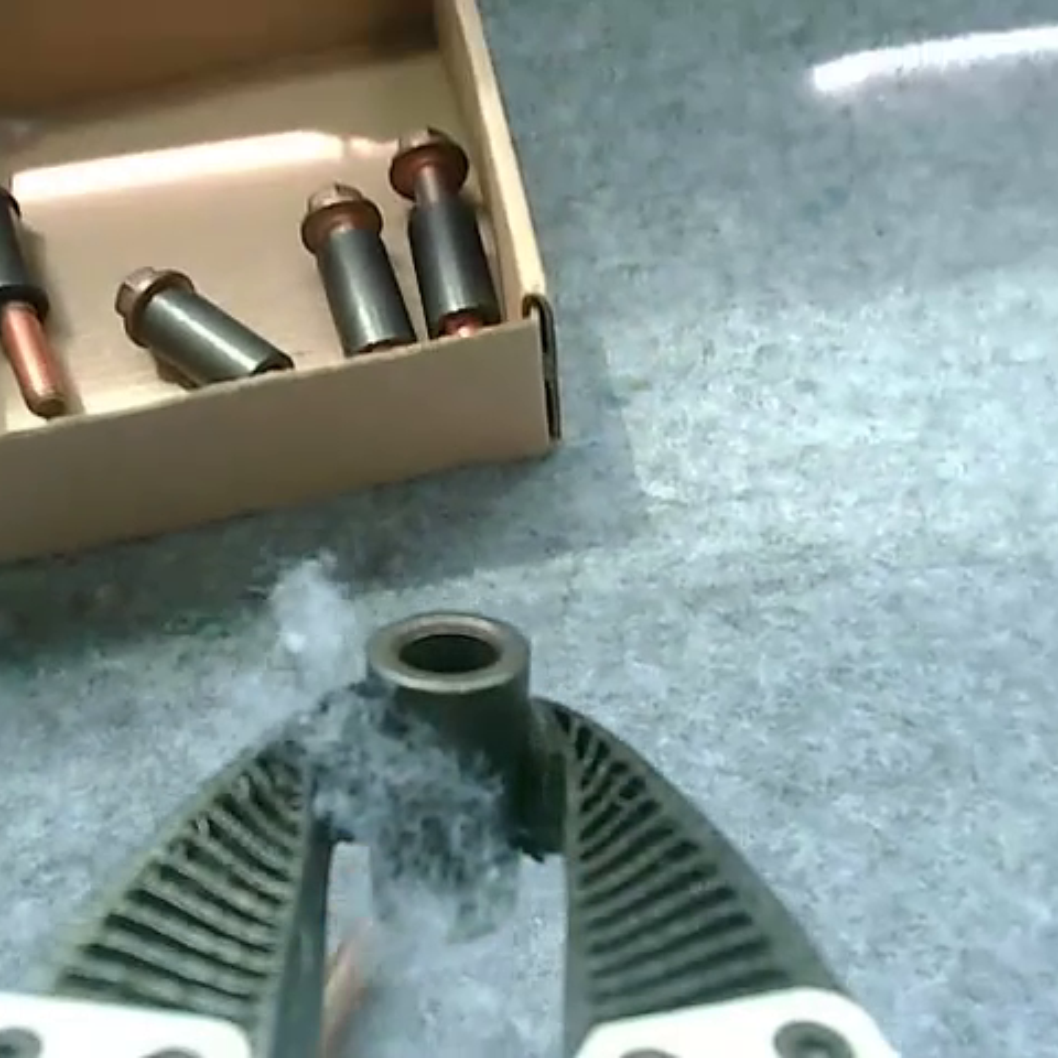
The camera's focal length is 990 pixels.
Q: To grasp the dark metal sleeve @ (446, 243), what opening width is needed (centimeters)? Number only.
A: 1.7
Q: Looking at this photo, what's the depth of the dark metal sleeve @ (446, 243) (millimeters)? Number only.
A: 239
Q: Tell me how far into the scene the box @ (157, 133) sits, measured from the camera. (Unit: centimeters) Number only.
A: 28.5
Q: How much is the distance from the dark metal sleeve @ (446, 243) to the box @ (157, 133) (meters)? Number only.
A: 0.106
